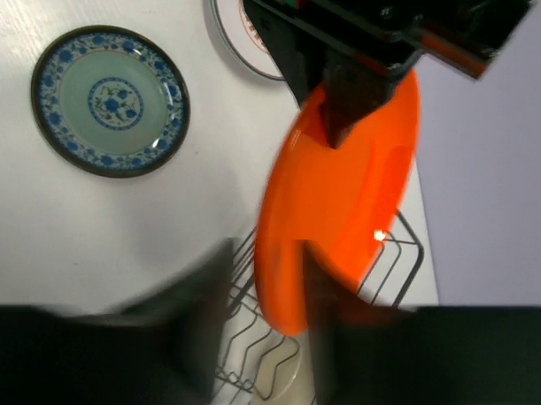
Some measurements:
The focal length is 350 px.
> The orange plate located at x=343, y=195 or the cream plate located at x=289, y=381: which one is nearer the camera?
The orange plate.
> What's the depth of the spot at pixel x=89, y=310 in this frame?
15.1 inches.
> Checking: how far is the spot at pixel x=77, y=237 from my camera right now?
14.4 inches.
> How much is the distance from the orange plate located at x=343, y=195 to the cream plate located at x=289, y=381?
12.0 inches.
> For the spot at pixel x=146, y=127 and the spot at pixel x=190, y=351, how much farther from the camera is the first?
12.7 inches.
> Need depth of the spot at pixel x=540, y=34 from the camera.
17.4 inches.
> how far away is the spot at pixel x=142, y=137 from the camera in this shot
15.3 inches.
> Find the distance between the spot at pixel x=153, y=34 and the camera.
14.9 inches.
